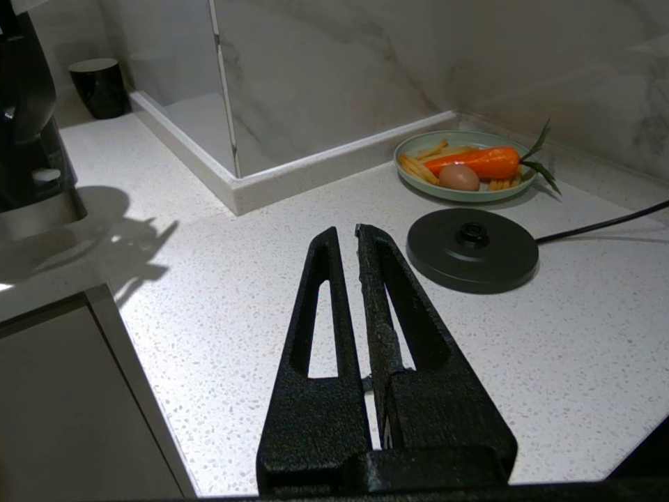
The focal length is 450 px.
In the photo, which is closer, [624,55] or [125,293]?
[125,293]

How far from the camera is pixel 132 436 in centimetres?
72.5

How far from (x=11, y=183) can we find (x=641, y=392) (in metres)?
0.614

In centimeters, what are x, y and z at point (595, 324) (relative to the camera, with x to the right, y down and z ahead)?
(24.2, 6.9, 42.5)

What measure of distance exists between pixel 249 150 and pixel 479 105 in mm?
388

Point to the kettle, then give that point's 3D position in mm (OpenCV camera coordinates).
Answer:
[11, 153], at (-326, -98, 438)

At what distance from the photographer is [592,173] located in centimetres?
60.3

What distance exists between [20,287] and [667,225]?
75.4 cm

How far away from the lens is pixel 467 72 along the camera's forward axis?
2.345 feet

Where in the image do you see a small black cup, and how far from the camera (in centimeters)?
(97,87), 84.2 centimeters

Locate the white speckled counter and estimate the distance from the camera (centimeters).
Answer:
(219, 293), 47.2 centimeters

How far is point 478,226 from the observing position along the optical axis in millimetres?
501

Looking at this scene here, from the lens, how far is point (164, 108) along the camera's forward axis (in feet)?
2.452

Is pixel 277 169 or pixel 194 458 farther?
pixel 277 169

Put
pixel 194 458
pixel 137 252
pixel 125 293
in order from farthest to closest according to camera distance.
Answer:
1. pixel 137 252
2. pixel 125 293
3. pixel 194 458

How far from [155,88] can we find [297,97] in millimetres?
321

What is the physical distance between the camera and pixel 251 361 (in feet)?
1.308

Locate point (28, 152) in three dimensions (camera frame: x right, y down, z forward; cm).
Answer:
(-31.9, -10.3, 45.4)

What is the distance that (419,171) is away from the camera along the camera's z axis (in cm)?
63.3

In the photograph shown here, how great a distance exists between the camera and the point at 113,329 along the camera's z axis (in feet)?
1.971
